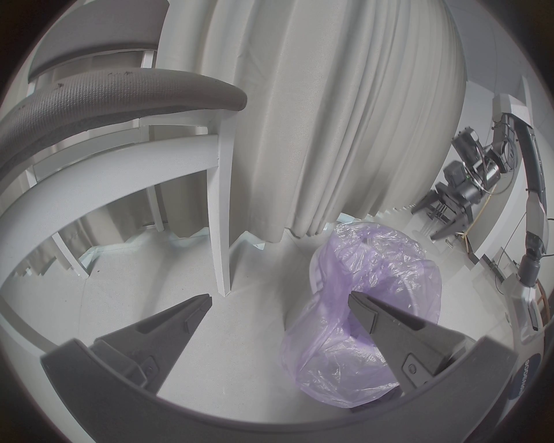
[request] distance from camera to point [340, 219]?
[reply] about 0.903 m
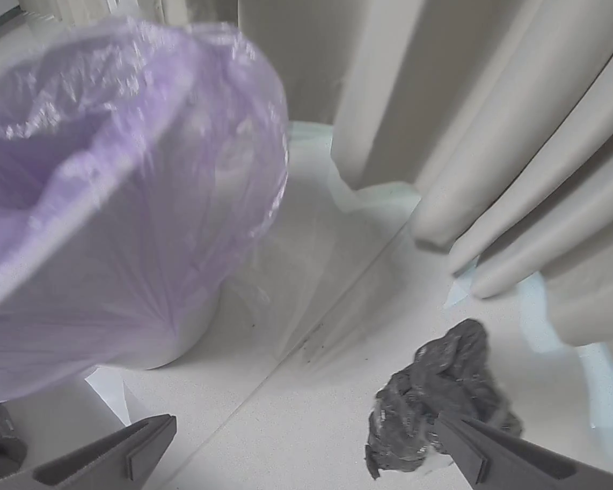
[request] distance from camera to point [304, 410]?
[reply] about 0.256 m
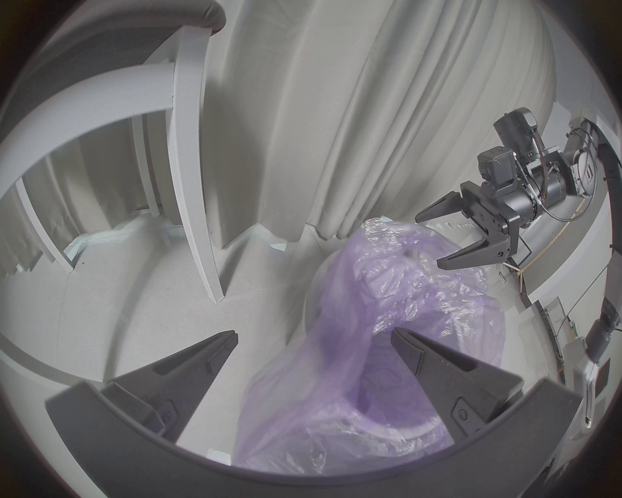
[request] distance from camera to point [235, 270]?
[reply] about 0.403 m
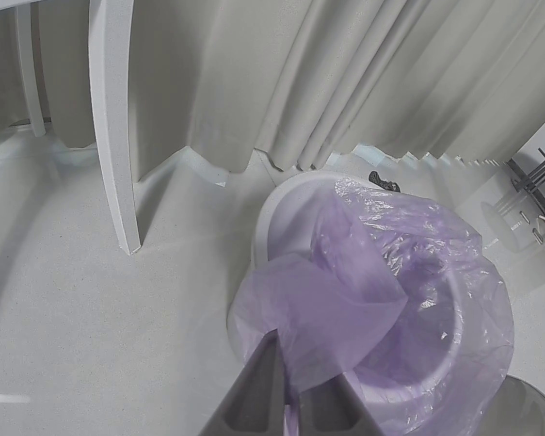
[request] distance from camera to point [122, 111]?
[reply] about 0.194 m
